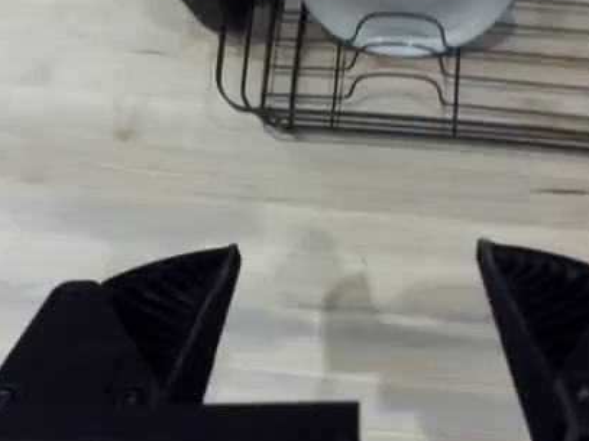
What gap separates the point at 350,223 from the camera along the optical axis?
18.68 inches

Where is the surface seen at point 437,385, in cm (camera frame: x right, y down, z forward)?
(12.2, 14.1, 44.5)

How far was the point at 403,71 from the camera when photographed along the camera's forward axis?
0.487m

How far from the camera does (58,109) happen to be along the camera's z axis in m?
0.528

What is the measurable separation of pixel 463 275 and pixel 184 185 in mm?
266

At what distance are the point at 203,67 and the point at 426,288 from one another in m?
0.295

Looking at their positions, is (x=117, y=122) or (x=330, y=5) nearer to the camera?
(x=330, y=5)

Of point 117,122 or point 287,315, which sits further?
point 117,122

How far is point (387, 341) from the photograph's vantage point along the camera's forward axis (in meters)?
0.456

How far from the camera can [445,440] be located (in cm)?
43.8

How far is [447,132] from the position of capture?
47.4cm

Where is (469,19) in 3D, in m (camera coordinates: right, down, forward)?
(0.152, -0.175, 0.443)

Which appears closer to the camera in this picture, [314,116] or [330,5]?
[330,5]

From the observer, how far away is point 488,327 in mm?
445

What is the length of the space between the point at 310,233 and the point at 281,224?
2.8 centimetres

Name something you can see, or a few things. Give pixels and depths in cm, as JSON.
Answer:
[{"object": "rack", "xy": [489, 99], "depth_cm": 47.2}]

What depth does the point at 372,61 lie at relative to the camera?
0.492 m

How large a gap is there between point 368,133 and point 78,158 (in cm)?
27.1
